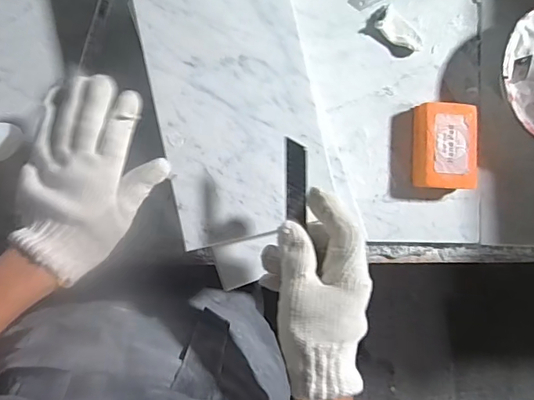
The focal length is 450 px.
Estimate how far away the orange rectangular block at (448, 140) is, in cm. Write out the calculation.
Edge pixels: (444, 102), (444, 189)
Actual size ≈ 9.7 cm
Size in the image = 189 - 102 = 87 px
Distance from the camera = focal length * actual size / size in the image = 450 * 9.7 / 87 = 50.2 cm
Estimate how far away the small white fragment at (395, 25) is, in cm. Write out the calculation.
Edge pixels: (384, 10), (422, 49)
Actual size ≈ 6.2 cm
Size in the image = sqrt((422 - 384)^2 + (49 - 10)^2) = 54 px
Distance from the camera = focal length * actual size / size in the image = 450 * 6.2 / 54 = 51.7 cm
